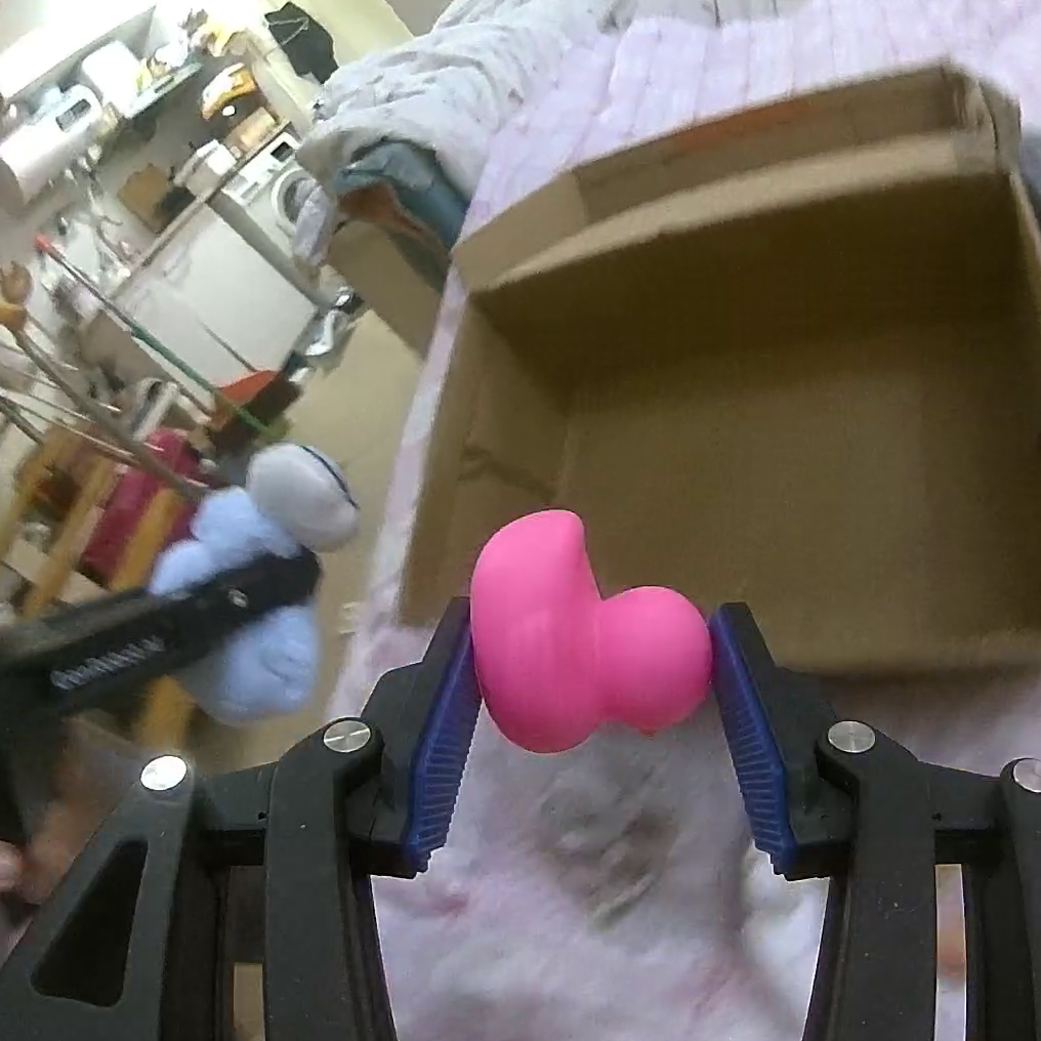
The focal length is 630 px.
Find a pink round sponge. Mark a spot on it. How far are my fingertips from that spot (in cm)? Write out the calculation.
Where the fingertips would meet: at (606, 633), depth ≈ 12.9 cm
Pink round sponge: at (564, 657), depth ≈ 10.7 cm
Forward = object depth - fingertip depth = 10.7 - 12.9 = -2.2 cm
Right of the fingertips ≈ -0.8 cm
Down from the fingertips ≈ -0.2 cm
Distance = sqrt(forward^2 + right^2 + down^2) = sqrt((-2.2)^2 + (-0.8)^2 + (-0.2)^2) = 2.3 cm
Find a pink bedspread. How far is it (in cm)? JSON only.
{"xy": [592, 925], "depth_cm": 22.0}
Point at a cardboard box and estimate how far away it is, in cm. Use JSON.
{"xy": [774, 343], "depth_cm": 33.7}
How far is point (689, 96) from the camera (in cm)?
68.3
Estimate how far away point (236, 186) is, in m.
2.308
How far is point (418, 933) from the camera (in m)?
0.237
